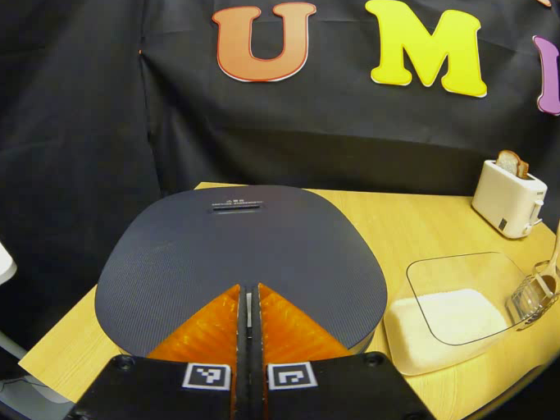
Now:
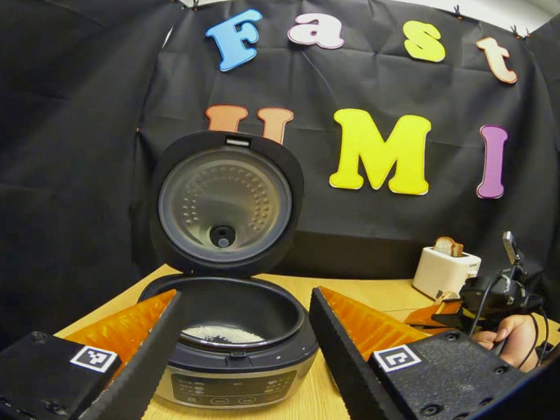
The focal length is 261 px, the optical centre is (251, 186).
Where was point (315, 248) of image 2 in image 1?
[362, 159]
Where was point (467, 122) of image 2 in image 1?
[517, 29]
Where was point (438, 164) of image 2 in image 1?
[493, 66]
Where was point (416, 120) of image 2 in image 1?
[462, 16]
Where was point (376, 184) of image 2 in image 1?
[427, 81]
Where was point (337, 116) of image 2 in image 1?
[369, 6]
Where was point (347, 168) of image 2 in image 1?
[390, 62]
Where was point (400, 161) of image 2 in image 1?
[451, 57]
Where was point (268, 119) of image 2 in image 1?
[287, 14]
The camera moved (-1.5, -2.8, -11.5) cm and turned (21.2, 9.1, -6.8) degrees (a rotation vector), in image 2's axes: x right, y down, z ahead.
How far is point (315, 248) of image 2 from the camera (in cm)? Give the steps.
In image 1: (362, 159)
Lens distortion: too large to triangulate
Depth ≈ 83.1 cm
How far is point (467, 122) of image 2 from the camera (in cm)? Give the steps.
In image 1: (517, 29)
Lens distortion: too large to triangulate
Depth ≈ 67.2 cm
